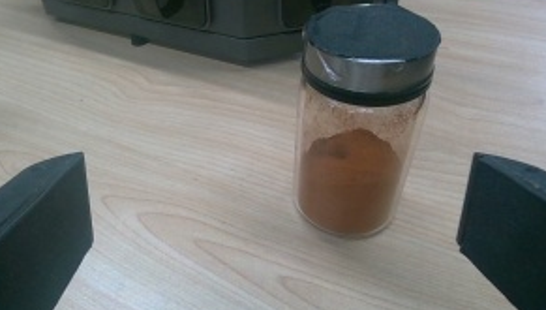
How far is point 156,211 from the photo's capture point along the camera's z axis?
25.0 cm

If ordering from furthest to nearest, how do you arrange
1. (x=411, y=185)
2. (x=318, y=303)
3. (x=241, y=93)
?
1. (x=241, y=93)
2. (x=411, y=185)
3. (x=318, y=303)

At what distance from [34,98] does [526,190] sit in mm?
361

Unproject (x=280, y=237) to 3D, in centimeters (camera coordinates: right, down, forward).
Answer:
(0.4, 4.8, 23.9)

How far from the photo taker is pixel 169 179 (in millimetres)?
271

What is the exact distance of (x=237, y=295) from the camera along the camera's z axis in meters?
0.210

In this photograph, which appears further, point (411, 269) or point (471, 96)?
point (471, 96)

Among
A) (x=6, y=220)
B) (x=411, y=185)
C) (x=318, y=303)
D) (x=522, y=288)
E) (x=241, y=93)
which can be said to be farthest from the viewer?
(x=241, y=93)

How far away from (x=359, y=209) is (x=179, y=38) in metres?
0.264

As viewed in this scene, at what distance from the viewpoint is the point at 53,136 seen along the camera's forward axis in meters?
0.298

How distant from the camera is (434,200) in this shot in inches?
10.45

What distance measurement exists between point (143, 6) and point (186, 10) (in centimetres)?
4.0

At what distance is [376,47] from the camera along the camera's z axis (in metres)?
0.176

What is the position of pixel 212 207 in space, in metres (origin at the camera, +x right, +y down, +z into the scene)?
(-0.038, 0.033, 0.254)

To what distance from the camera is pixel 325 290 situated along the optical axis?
0.215 m

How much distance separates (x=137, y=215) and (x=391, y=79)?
0.545ft

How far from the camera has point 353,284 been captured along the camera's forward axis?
0.716 ft

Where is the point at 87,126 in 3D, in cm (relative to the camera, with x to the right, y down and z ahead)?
(-14.5, -2.2, 30.7)

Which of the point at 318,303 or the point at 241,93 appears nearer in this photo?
the point at 318,303

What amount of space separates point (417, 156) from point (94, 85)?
0.275 metres

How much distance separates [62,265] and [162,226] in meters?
0.168

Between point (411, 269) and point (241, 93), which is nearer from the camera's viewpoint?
point (411, 269)

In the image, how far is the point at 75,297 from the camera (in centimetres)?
20.4
